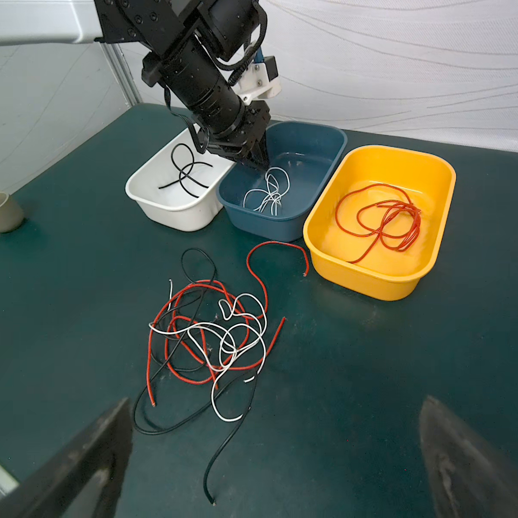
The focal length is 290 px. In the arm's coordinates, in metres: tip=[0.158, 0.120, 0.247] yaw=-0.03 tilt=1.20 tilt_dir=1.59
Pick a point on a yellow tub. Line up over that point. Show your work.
Yellow tub: at (398, 265)
Going straight down, the gripper lands at: (303, 486)
Gap right in the picture ≈ 0.148 m
Gap up in the picture ≈ 0.230 m
Picture right, in the arm's axes = (cos(yaw), sin(yaw)) = (cos(-0.03), sin(-0.03)) = (1.000, -0.030)
Picture up, in the arm's axes = (-sin(yaw), cos(yaw)) = (0.030, 1.000)
Move = gap right * picture right + gap up * picture up = 0.148 * (1.000, -0.030) + 0.230 * (0.030, 1.000) = (0.155, 0.226) m
New position = tip + move = (0.158, 0.120) + (0.155, 0.226) = (0.313, 0.346) m
Distance to move = sqrt(0.155^2 + 0.226^2) = 0.274 m
Lined up to begin with (within 0.02 m)? 0.274 >= 0.02, so no
